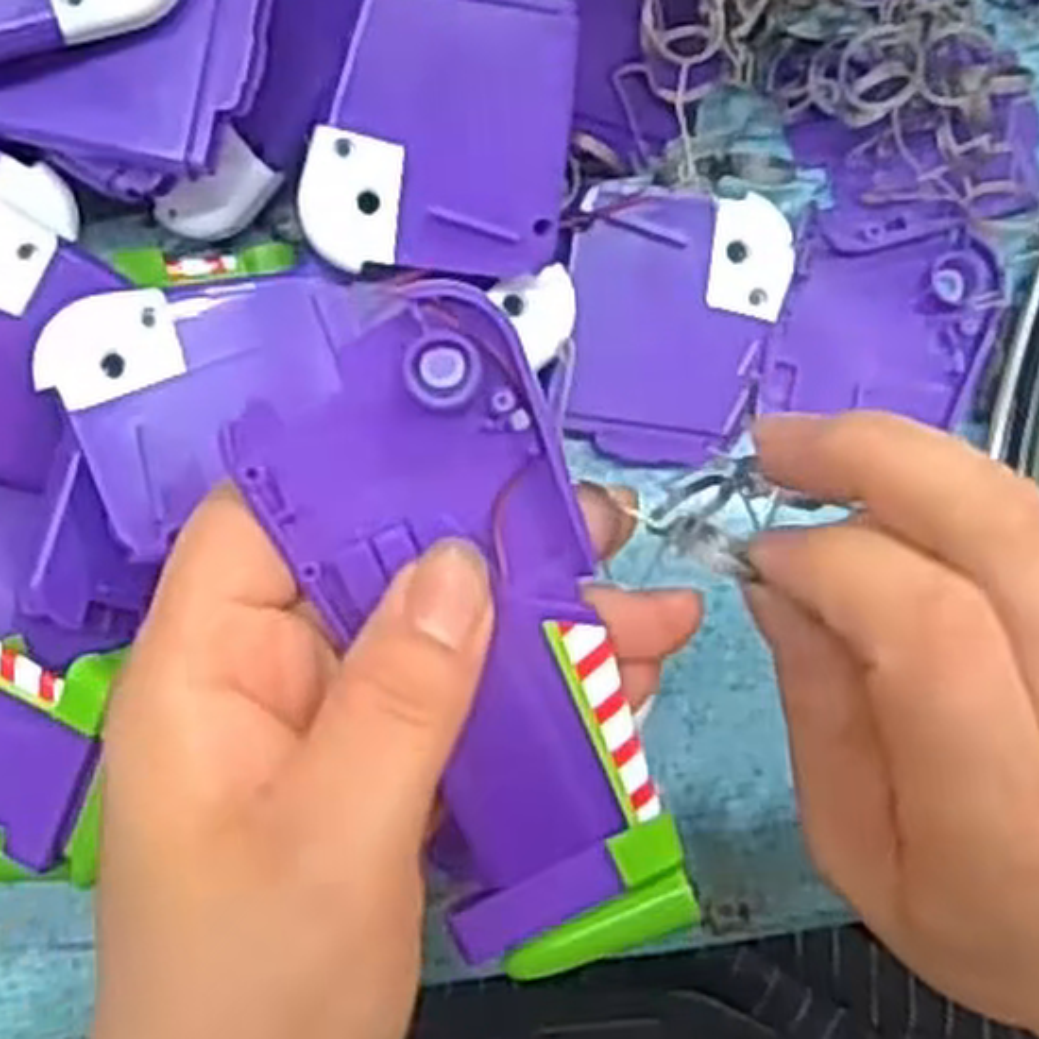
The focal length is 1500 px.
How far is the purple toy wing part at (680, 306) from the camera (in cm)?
34.4
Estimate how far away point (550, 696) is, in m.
0.26
